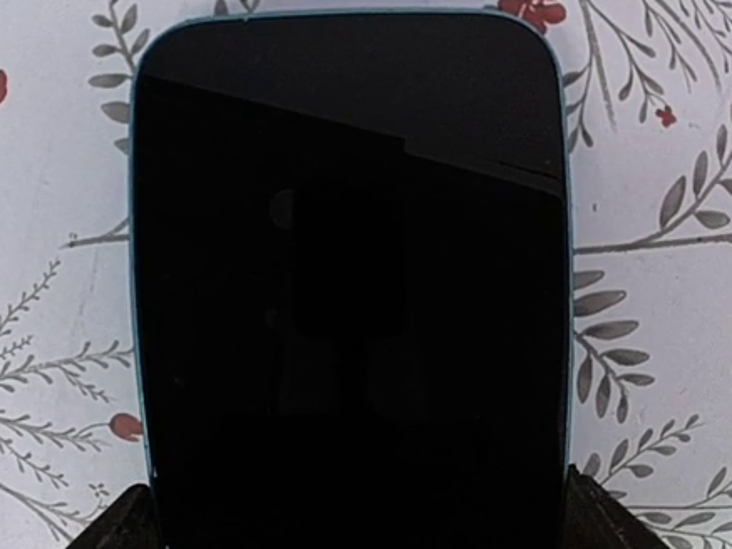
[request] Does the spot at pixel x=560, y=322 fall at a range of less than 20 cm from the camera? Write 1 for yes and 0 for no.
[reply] 1
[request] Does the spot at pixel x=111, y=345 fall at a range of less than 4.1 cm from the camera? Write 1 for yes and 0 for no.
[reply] 0
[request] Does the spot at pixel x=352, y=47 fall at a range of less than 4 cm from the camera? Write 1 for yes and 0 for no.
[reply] 0
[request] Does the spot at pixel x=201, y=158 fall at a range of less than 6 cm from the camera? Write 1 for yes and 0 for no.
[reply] 0
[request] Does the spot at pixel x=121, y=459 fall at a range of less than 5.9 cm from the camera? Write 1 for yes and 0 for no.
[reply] 0
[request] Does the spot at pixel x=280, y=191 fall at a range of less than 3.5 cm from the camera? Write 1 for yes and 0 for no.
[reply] 0
